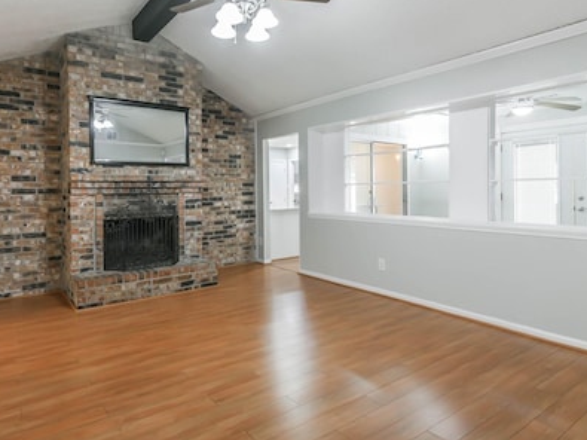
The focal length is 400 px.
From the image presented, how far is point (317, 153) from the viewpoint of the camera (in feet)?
17.4

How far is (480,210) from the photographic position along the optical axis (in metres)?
3.80

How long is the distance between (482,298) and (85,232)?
403 centimetres

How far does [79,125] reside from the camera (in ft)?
13.7

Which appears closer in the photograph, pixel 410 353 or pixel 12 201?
pixel 410 353

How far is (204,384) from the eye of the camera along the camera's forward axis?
2545mm

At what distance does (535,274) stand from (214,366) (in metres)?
2.61

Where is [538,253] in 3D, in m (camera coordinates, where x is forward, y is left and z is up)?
(3.35, -1.95, -0.25)

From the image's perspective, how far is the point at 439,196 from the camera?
747cm

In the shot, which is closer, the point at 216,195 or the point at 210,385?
the point at 210,385

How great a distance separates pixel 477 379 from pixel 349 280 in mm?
2364

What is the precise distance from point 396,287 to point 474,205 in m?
1.20

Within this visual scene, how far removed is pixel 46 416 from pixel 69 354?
0.87 metres

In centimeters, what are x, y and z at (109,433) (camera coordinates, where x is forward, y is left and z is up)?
(204, 92, -105)

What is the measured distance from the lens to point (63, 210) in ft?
15.1

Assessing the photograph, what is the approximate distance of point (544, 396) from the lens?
2.49 meters

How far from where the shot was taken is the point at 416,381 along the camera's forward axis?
103 inches

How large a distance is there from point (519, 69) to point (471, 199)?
1.20 meters

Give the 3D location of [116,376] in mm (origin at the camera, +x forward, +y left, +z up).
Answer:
(2634, 1151, -1006)

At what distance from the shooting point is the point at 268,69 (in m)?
4.68

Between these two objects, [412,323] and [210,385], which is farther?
[412,323]

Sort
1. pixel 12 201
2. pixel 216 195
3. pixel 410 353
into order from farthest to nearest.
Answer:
pixel 216 195
pixel 12 201
pixel 410 353

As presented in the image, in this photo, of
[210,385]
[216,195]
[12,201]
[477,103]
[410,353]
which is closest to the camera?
[210,385]
